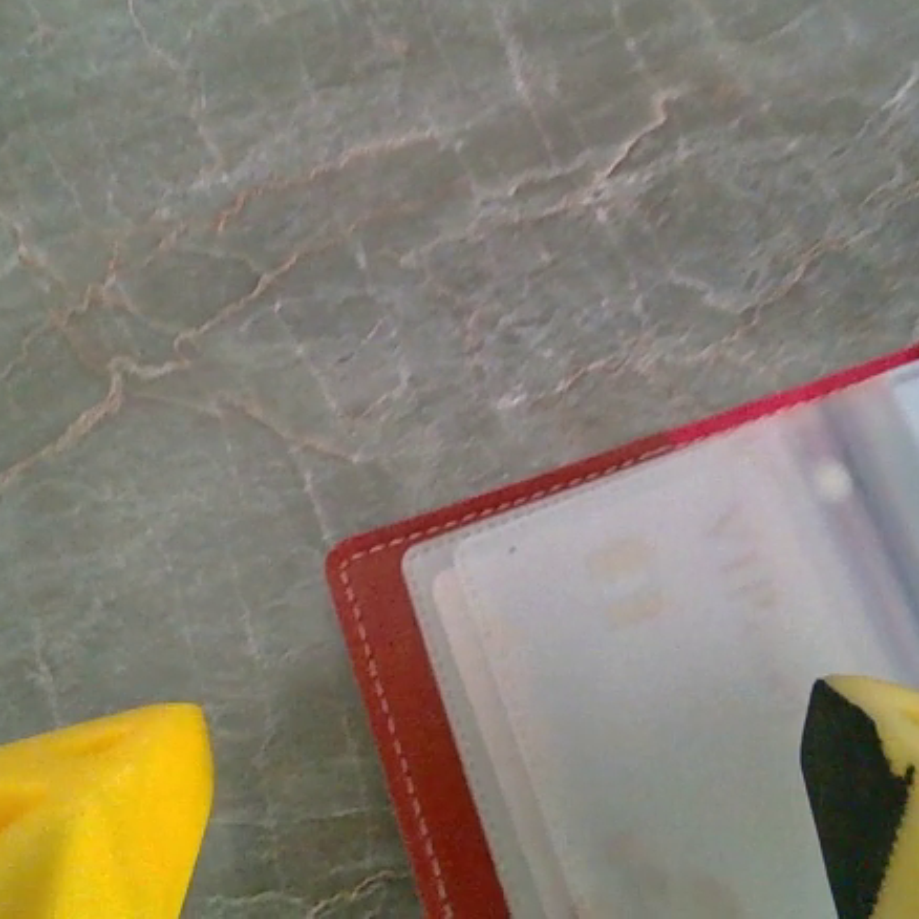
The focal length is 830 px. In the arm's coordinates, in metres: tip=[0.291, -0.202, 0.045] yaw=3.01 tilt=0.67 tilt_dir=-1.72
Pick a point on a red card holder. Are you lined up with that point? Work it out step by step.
Red card holder: at (422, 762)
Where the gripper would land if lowered vertically: (504, 691)
Offset right in the picture ≈ -0.013 m
Offset up in the picture ≈ -0.010 m
Picture right, in the arm's axes = (cos(yaw), sin(yaw)) = (cos(3.01), sin(3.01)) = (-0.991, 0.131)
Picture up, in the arm's axes = (-sin(yaw), cos(yaw)) = (-0.131, -0.991)
Move = offset right * picture right + offset up * picture up = -0.013 * (-0.991, 0.131) + (-0.010) * (-0.131, -0.991) = (0.014, 0.008) m
Goal = tip + move = (0.291, -0.202) + (0.014, 0.008) = (0.305, -0.194) m
Distance to move = sqrt(0.014^2 + 0.008^2) = 0.016 m
Lined up (within 0.02 m)? 0.016 < 0.02, so yes
